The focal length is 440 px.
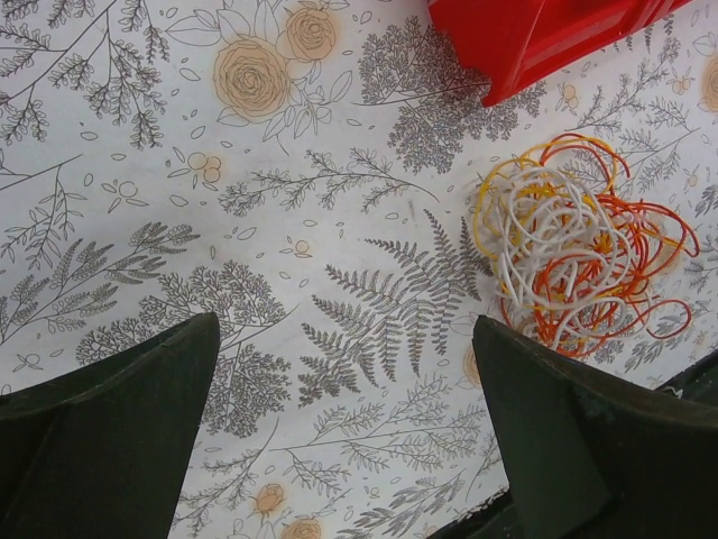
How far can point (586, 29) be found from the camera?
241 mm

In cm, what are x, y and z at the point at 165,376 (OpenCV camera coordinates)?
(-4.6, 2.6, 10.9)

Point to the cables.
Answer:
[578, 241]

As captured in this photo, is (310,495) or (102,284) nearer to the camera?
(102,284)

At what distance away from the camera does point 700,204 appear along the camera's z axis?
36.3cm

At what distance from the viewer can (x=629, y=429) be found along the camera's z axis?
68 mm

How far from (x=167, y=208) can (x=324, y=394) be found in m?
0.144

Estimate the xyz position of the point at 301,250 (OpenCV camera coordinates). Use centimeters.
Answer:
(-2.8, -1.3, 25.4)

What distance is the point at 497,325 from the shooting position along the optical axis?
134mm

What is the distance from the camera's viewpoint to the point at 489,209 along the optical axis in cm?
29.3

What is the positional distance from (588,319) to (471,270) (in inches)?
4.72

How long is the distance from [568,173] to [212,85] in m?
0.241

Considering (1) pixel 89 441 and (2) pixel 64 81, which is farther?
(2) pixel 64 81

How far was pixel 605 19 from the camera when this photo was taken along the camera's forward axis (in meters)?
0.243

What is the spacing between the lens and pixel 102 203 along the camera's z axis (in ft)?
0.708

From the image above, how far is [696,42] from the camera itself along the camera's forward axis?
1.076 ft

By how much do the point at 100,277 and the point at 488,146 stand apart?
24.0 centimetres

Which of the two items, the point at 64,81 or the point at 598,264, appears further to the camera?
the point at 598,264
